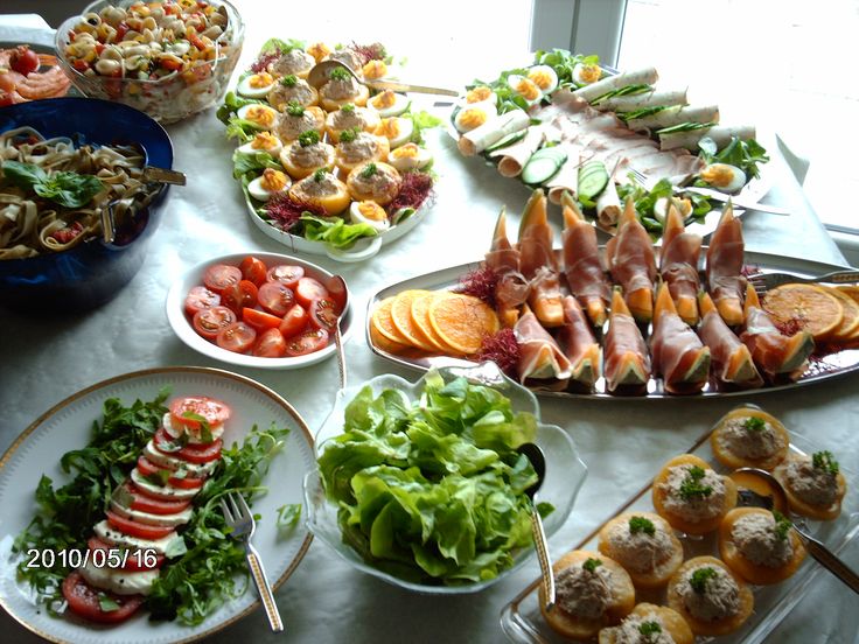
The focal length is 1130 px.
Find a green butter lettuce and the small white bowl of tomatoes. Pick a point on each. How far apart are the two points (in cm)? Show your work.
Green butter lettuce: at (433, 482), depth ≈ 96.0 cm
Small white bowl of tomatoes: at (258, 309), depth ≈ 123.7 cm
Gap in the image plane ≈ 24.2 cm
Depth gap = 123.7 - 96.0 = 27.7 cm
Straight-line distance = sqrt(gap in the image plane^2 + depth gap^2) = sqrt(24.2^2 + 27.7^2) = 36.8 cm
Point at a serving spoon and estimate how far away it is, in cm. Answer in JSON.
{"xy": [538, 522], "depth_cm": 93.8}
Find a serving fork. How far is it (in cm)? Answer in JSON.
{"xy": [255, 562], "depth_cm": 96.6}
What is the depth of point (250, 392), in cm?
110.6
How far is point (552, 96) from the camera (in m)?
1.586
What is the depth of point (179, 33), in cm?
153.8
